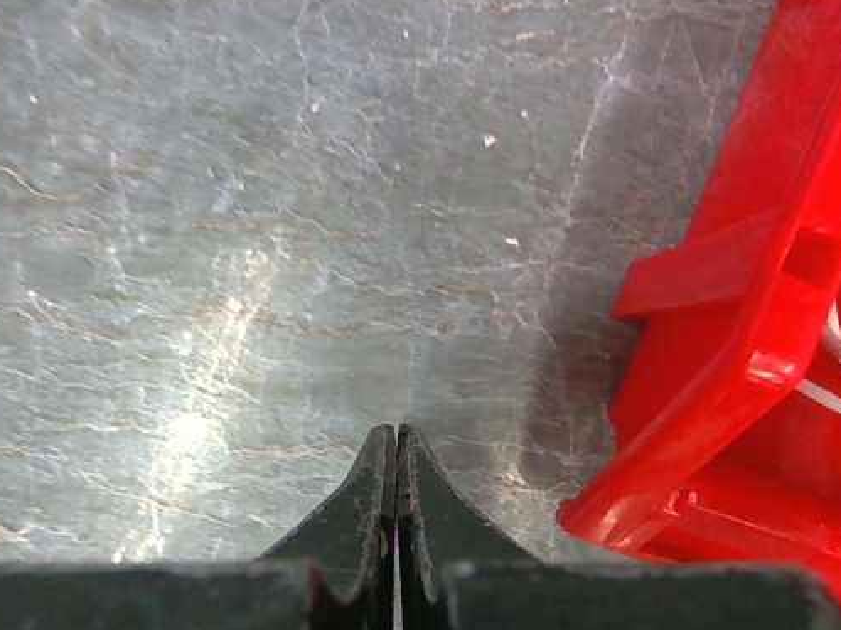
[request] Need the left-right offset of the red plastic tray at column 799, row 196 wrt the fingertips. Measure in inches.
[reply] 2.2 right
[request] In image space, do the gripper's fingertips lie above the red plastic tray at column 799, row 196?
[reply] no
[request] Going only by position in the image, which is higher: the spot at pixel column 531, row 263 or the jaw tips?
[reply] the spot at pixel column 531, row 263
